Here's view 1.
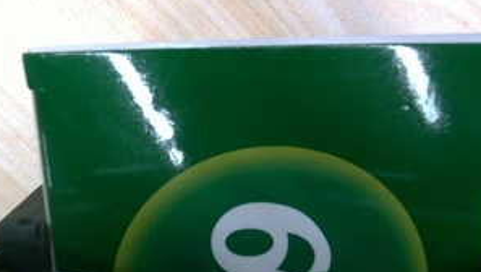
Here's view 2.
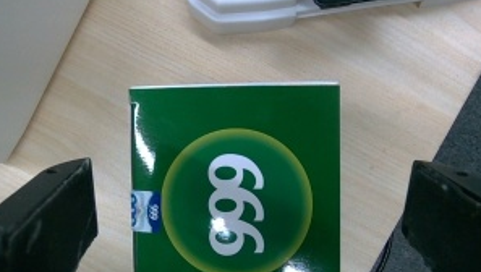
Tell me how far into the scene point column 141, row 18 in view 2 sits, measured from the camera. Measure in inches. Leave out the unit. 8
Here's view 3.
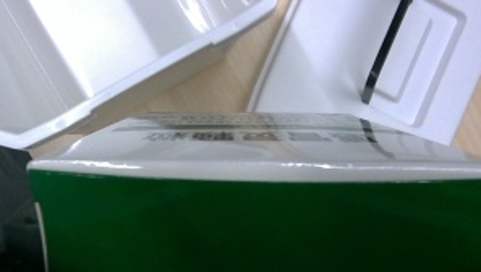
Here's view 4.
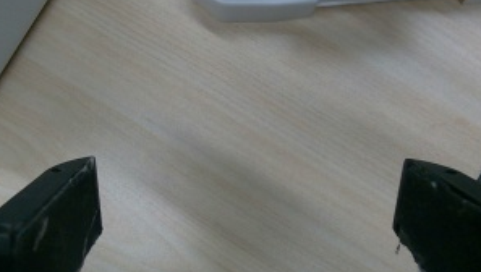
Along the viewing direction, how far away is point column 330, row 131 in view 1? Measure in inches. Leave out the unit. 2
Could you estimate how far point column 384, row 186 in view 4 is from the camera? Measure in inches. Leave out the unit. 7
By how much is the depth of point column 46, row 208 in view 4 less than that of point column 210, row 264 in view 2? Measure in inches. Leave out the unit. 2
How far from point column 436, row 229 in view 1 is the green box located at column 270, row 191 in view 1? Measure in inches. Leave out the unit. 1
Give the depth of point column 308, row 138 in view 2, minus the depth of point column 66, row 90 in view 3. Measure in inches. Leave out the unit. -7
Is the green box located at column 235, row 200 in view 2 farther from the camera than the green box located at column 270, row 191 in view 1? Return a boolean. true
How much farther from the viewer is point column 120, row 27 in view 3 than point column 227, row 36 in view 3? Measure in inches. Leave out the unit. 4
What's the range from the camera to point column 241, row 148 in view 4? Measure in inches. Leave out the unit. 7
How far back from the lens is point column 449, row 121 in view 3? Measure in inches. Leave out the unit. 13
